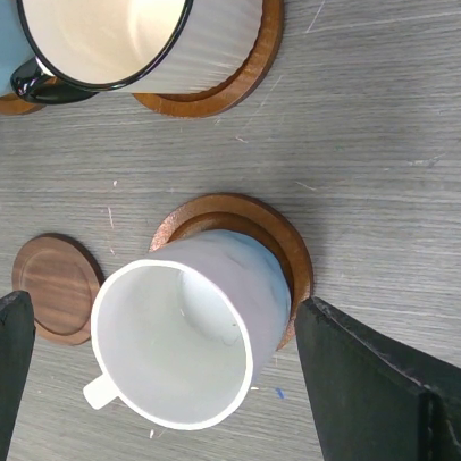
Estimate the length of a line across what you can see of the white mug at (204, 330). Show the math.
Physical size: about 9.2 cm
Opposite edges: (95, 302), (275, 349)
Size in pixels = sqrt((275 - 95)^2 + (349 - 302)^2) = 186 px
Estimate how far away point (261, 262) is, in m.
0.266
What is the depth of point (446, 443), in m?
0.068
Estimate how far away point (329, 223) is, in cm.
28.4
